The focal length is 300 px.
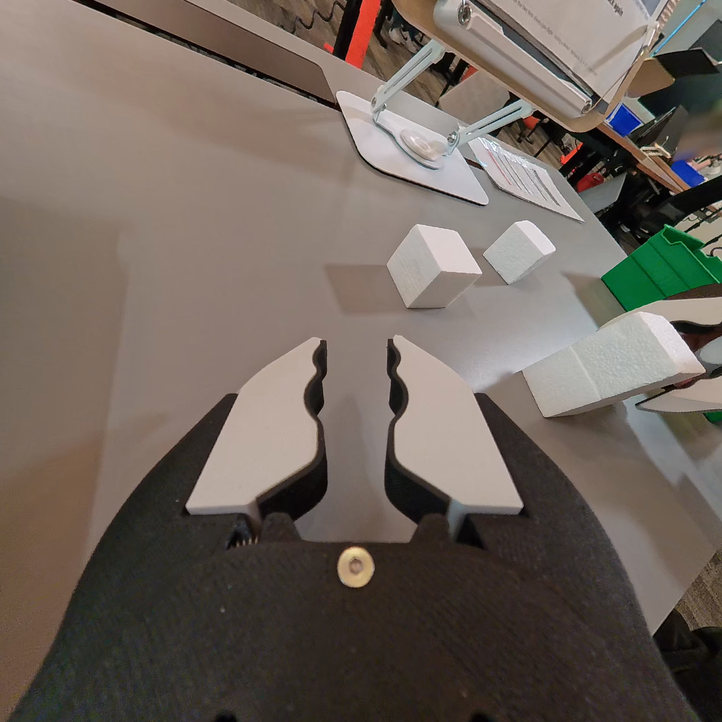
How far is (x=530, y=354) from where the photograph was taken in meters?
0.312

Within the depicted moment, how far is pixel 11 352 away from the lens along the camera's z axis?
0.130 metres

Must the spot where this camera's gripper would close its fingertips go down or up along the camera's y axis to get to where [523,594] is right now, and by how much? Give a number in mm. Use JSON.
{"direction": "down", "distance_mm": 46}

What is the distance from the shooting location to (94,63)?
0.770 feet

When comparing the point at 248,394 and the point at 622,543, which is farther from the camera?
the point at 622,543

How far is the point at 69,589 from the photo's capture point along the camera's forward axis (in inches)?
4.20

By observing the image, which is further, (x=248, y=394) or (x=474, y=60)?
(x=474, y=60)

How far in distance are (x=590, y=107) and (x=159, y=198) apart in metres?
0.445

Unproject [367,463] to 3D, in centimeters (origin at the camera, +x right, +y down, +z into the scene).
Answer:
(0.4, 6.0, 17.8)

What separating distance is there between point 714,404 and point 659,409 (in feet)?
0.106

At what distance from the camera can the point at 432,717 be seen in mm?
36

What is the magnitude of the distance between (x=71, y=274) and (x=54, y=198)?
0.055 meters

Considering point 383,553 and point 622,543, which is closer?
point 383,553

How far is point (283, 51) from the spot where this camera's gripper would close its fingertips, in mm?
487

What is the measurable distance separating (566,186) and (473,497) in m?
0.957

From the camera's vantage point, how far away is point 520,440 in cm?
7.8

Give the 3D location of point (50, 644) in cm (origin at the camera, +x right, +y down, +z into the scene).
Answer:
(-10.2, 9.3, 9.9)

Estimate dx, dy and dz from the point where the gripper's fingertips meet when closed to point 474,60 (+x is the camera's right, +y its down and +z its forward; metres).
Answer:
(0.108, -0.272, 0.140)

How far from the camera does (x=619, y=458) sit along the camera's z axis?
293 mm

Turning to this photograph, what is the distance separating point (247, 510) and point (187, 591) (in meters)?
0.016

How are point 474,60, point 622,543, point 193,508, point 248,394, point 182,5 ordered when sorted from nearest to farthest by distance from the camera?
point 193,508 → point 248,394 → point 622,543 → point 474,60 → point 182,5

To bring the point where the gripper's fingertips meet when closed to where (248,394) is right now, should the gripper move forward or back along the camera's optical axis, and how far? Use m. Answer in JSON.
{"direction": "back", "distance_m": 0.051}

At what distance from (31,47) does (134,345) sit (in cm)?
25.2

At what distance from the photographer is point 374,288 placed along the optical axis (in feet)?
0.838

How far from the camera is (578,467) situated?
26.0cm

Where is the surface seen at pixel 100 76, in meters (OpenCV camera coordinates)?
(-0.199, -0.217, 0.231)

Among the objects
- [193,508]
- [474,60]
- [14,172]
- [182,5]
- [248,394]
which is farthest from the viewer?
[182,5]
